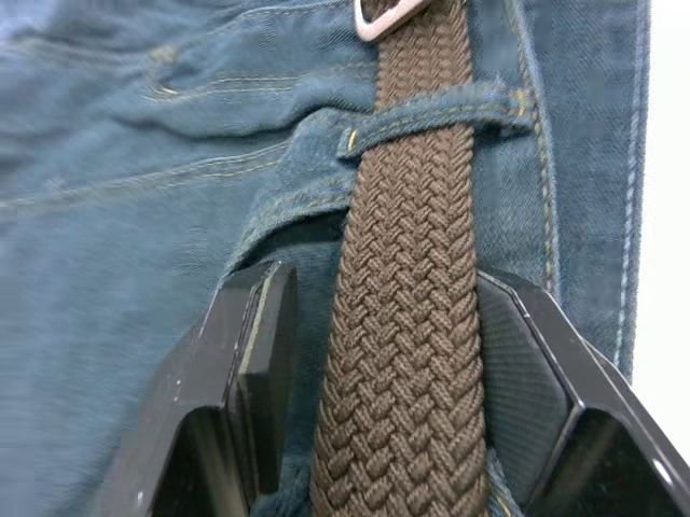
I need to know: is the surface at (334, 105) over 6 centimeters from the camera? yep
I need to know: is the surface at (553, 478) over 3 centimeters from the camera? yep
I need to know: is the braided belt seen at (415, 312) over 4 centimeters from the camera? yep
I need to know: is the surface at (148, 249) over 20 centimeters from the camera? nope
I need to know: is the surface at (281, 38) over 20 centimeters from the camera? nope
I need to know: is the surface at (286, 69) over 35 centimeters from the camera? nope
